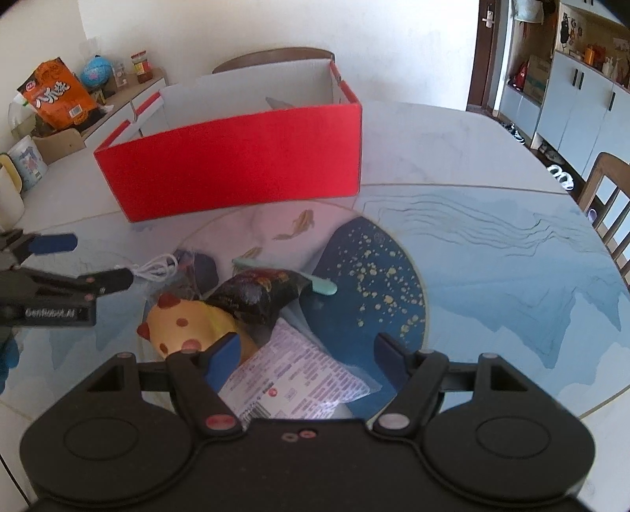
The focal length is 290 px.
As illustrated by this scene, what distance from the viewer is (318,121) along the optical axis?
9.14 inches

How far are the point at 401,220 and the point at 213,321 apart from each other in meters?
0.207

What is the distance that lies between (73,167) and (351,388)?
2.344ft

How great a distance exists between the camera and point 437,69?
0.903 metres

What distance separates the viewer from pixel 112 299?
0.243 m

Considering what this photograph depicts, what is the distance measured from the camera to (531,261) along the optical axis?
0.777ft

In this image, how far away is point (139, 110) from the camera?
307 millimetres

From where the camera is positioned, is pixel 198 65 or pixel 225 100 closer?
pixel 225 100

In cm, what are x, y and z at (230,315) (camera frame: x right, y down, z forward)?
(-4.8, 2.9, 17.7)

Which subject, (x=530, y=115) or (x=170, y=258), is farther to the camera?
(x=530, y=115)

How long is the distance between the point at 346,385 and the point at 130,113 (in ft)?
3.316

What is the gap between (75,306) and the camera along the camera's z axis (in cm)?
13.1

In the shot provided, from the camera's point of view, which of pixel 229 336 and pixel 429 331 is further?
pixel 429 331

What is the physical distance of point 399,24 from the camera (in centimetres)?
77.0

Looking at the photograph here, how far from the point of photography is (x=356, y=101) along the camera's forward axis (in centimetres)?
23.3

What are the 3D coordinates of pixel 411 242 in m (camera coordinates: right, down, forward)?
(0.097, -0.025, 0.262)

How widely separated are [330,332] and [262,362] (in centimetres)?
7.0

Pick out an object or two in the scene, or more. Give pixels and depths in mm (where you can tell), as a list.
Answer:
- clear packet [295,378]
- mint-green stick [325,286]: 229 mm
- cable [158,268]
- dark pouch [260,294]: 186 mm
- yellow plush toy [185,323]: 144 mm
